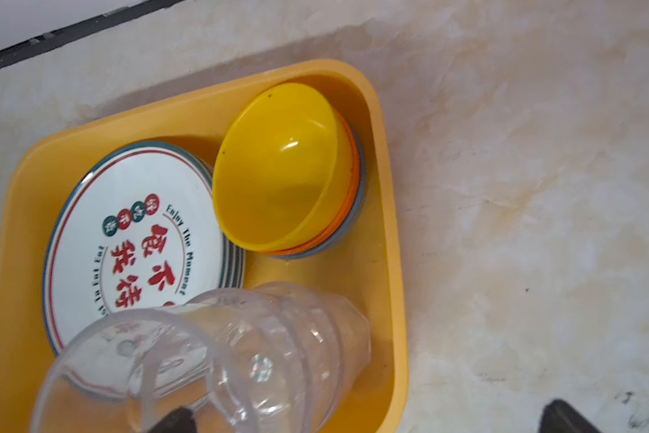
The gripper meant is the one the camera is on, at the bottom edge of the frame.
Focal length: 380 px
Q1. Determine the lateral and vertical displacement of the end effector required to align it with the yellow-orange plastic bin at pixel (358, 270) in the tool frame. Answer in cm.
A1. Left by 0.5 cm; down by 9.1 cm.

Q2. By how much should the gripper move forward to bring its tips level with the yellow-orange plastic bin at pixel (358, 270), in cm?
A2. ~18.9 cm.

